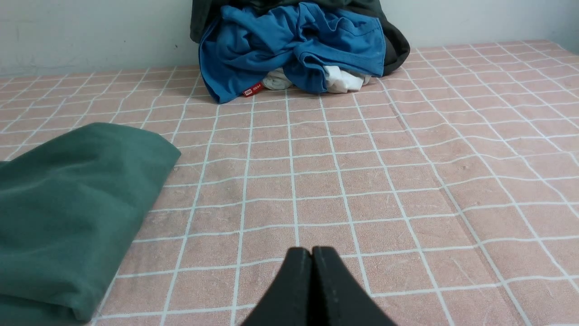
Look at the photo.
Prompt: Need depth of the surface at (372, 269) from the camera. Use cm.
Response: 31.4

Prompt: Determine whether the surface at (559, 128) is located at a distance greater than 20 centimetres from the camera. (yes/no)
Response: yes

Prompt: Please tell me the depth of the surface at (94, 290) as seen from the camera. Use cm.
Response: 29.1

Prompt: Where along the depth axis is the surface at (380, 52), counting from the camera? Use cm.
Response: 60.6

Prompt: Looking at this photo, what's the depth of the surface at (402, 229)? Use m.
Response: 0.350

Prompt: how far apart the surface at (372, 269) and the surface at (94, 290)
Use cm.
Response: 20.2

